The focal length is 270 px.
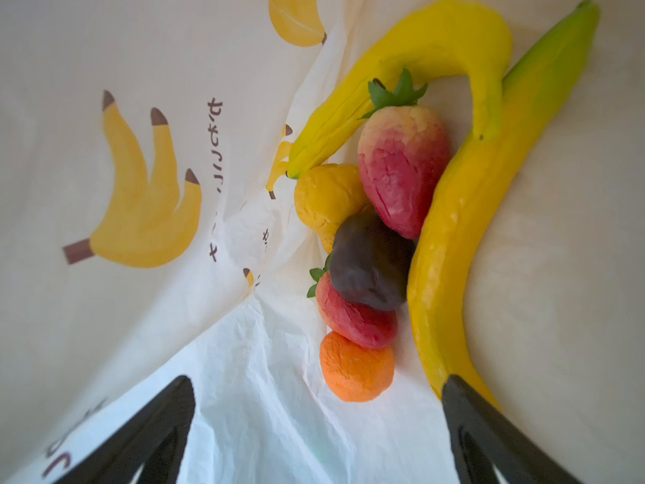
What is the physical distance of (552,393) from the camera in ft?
0.441

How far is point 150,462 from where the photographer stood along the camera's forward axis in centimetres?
8.4

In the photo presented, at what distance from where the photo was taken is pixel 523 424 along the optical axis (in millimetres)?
148

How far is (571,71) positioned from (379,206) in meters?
0.096

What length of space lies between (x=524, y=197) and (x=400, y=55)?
9.5 centimetres

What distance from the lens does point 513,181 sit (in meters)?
0.138

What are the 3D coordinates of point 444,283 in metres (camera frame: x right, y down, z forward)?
(0.066, 0.021, 0.147)

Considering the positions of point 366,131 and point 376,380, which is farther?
point 376,380

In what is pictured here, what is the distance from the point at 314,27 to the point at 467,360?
0.211 metres

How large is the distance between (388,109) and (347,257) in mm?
86

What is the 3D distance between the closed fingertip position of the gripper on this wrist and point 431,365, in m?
0.087

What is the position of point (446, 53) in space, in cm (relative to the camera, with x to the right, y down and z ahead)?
(6.2, -8.8, 13.4)

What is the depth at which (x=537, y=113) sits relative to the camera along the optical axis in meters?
0.112

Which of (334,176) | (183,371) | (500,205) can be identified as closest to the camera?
(500,205)

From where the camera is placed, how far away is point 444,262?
144 mm

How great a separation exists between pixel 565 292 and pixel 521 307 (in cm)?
2.1

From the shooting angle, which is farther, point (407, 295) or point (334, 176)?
point (334, 176)

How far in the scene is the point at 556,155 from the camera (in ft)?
0.401

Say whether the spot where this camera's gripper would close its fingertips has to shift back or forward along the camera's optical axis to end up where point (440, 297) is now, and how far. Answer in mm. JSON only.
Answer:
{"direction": "forward", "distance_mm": 53}

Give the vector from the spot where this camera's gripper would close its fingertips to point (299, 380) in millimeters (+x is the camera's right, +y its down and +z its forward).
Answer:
(-23, 92, 201)

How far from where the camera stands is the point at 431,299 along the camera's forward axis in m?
0.150

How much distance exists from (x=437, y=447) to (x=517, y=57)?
230 millimetres

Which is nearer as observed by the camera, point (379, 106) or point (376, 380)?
point (379, 106)

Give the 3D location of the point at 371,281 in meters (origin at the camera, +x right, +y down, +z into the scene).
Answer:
(0.031, 0.023, 0.173)

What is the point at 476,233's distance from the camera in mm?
142

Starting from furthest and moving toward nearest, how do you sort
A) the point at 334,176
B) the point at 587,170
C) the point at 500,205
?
the point at 334,176
the point at 500,205
the point at 587,170

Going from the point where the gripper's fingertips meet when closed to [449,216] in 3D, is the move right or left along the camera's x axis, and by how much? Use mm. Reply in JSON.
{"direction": "right", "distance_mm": 68}
